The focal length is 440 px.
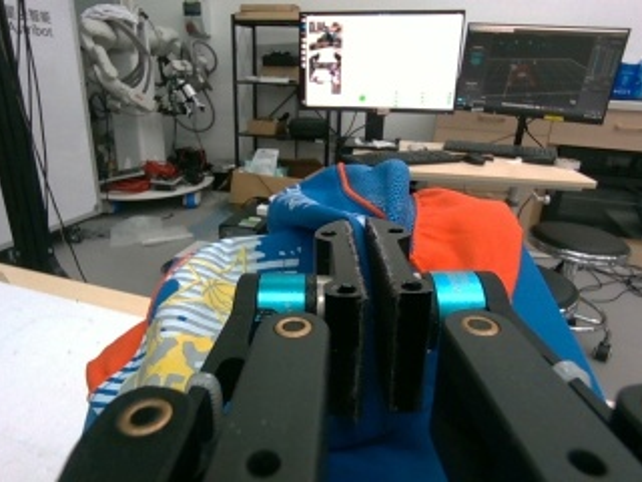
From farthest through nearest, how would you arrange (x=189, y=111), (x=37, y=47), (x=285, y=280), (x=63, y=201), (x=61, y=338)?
1. (x=189, y=111)
2. (x=63, y=201)
3. (x=37, y=47)
4. (x=61, y=338)
5. (x=285, y=280)

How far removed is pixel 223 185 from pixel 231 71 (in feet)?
2.822

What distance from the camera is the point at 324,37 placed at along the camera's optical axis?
1.660m

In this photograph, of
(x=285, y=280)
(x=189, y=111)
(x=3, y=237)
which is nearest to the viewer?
(x=285, y=280)

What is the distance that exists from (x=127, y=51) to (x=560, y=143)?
8.542ft

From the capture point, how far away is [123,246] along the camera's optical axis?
2306 mm

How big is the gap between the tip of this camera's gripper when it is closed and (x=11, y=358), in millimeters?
527

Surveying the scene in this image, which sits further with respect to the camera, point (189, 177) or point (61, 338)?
point (189, 177)

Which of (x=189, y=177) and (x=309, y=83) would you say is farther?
(x=189, y=177)

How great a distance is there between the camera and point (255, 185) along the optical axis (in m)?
2.636

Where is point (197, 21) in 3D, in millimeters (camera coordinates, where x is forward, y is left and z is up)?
(3156, 904, 1609)

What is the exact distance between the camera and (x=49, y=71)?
2.077 metres

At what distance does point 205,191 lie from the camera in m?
3.239

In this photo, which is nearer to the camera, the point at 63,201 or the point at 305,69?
the point at 305,69

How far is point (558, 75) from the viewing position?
5.258ft

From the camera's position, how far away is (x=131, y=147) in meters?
2.921

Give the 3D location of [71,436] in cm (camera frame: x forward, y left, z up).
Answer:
(38.8, 22.6, -17.7)

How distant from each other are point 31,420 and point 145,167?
107.31 inches

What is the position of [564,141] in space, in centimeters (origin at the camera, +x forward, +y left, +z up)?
(226.5, -125.9, 51.4)

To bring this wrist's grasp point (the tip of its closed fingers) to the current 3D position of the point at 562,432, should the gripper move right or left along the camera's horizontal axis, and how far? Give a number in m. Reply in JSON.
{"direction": "right", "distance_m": 0.021}

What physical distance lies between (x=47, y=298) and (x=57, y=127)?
6.379ft

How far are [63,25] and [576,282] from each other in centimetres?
284.7

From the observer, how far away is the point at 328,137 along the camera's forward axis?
2990mm

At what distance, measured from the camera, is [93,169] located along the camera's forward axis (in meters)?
2.421

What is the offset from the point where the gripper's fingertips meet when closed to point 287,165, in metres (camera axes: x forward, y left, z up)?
(2.789, 0.229, 0.507)

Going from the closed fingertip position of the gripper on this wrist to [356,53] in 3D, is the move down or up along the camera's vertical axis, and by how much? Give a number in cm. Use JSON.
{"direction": "up", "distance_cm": 72.1}

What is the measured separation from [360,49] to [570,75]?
77.2 cm
